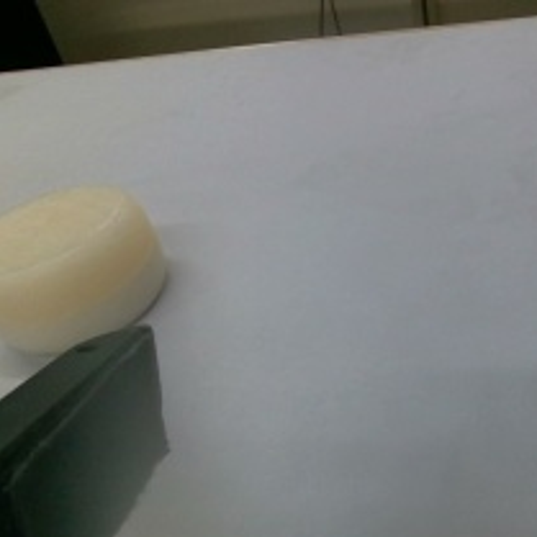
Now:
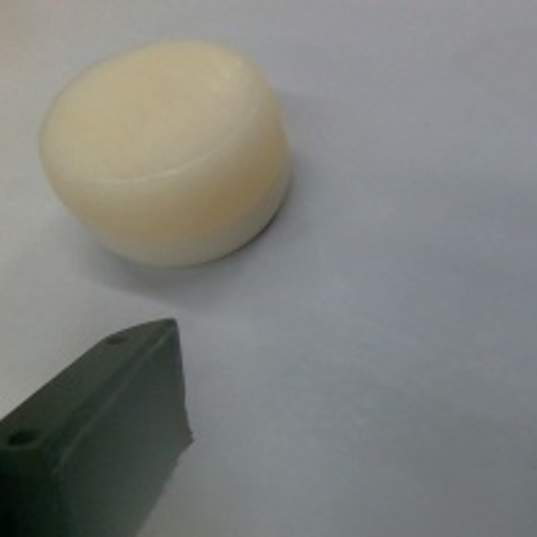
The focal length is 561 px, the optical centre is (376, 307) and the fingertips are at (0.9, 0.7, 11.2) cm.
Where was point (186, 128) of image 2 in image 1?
[68, 233]
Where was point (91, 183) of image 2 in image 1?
out of view
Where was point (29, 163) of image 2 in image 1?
out of view
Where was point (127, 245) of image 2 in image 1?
[28, 334]
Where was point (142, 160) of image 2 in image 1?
[32, 257]
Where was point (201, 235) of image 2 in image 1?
[85, 308]
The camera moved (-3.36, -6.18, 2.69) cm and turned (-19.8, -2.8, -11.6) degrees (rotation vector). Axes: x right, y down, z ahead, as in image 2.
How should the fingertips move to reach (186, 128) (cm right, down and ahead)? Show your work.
Match in image 1: (68, 233)
Lens distortion: small
Corrected for the turn = (68, 233) rotated by (19.8, 2.8, 11.6) degrees = (108, -45)
Shift in y = -45 - 128 = -173 px
Pixels from centre = -45 - 307 = -352 px
Depth = (focal length × move down - pixels from centre × move ahead) / shift = (561 × (-6.18) - (-352) × 2.69) / (-173) = (-3466.98 - (-946.88)) / (-173) = -2520.1 / (-173) = 14.6 cm
Right of the camera = (x - centre x) × depth / focal length = (186 - 376) × 14.6 / 561 = -4.9 cm
Down from the camera = (y - centre y) × depth / focal length = (128 - 307) × 14.6 / 561 = -4.7 cm
From the fingertips = (right, down, depth) - fingertips = (-4.9, -4.7, 14.6) - (0.9, 0.7, 11.2) = (-5.8, -5.4, 3.4) cm
Between the fingers? no
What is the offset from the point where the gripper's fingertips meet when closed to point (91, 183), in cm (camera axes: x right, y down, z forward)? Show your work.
Match in image 1: out of view, so can't triangulate
Depth ≈ 14.2 cm
Right of the camera = (x - centre x) × depth / focal length = (91 - 376) × 14.2 / 561 = -7.2 cm
Down from the camera = (y - centre y) × depth / focal length = (183 - 307) × 14.2 / 561 = -3.1 cm
From the fingertips = (right, down, depth) - fingertips = (-7.2, -3.1, 14.2) - (0.9, 0.7, 11.2) = (-8.1, -3.8, 3.0) cm
Between the fingers? no
